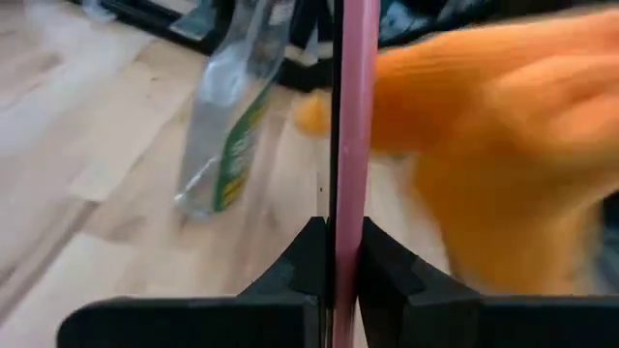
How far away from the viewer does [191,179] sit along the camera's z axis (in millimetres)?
278

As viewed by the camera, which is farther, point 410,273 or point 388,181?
point 388,181

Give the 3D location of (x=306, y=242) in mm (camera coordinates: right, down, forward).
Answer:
(-2, 17, 83)

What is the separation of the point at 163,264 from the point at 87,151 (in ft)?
0.459

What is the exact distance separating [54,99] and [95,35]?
15.3 centimetres

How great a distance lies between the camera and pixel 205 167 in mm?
266

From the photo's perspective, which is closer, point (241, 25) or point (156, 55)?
point (241, 25)

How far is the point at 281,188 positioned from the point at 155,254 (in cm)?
15.2

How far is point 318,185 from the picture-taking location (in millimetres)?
393

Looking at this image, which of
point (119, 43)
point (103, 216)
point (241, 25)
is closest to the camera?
point (241, 25)

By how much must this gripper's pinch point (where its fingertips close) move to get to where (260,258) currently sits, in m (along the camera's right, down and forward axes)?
(-0.058, 0.056, 0.182)

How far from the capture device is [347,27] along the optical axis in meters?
0.067

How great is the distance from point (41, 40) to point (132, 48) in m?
0.098

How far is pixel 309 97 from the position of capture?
1.779ft

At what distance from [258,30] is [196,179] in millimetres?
136

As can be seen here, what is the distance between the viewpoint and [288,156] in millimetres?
410

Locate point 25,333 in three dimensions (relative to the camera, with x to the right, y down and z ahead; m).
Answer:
(-0.176, 0.096, 0.190)

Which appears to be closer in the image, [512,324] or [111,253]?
[512,324]

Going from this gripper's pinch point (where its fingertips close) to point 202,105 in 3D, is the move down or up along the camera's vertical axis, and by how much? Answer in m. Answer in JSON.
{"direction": "up", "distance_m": 0.073}

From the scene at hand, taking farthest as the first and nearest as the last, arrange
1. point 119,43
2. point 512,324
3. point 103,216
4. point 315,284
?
point 119,43
point 103,216
point 315,284
point 512,324

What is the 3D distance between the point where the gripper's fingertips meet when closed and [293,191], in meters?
0.260

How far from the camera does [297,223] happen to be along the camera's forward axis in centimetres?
33.7

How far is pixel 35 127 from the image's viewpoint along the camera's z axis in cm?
29.0

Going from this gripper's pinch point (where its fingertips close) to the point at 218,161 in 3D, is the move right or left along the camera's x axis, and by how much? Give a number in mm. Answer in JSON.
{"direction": "left", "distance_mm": 88}

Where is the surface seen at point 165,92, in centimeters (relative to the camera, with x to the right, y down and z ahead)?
(-18.7, -10.9, 39.8)

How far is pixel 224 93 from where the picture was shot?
0.225m

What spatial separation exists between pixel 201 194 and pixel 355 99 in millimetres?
243
